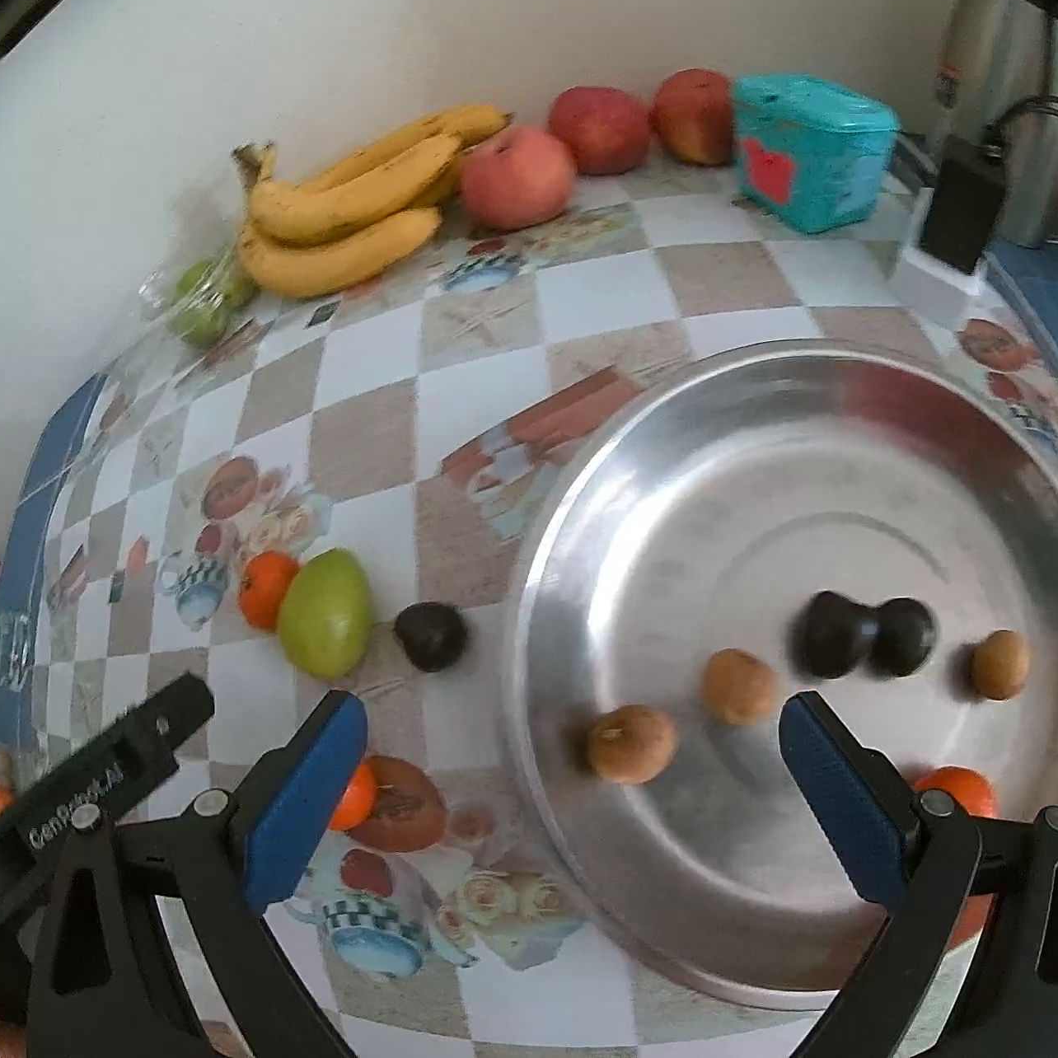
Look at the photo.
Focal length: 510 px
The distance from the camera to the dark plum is 17 cm.
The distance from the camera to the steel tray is 15 cm.
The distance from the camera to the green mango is 17 cm.
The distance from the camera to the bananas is 24 cm.
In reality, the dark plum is 3 cm wide.
